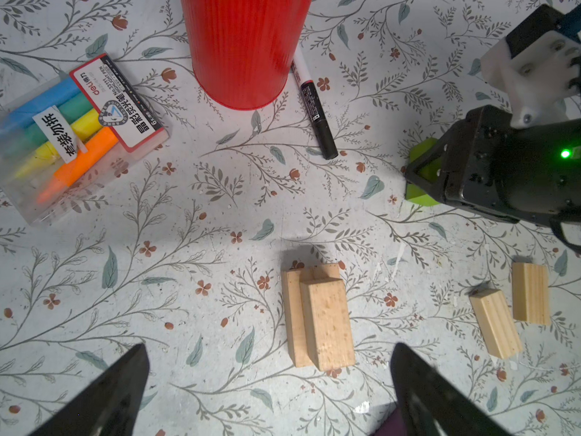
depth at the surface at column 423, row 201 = 279 millimeters.
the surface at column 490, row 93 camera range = 346 millimeters.
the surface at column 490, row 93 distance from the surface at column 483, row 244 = 189 millimeters.
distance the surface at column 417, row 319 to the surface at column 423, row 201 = 119 millimeters.
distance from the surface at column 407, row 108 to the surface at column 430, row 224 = 134 millimeters.
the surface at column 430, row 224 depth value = 295 millimeters.
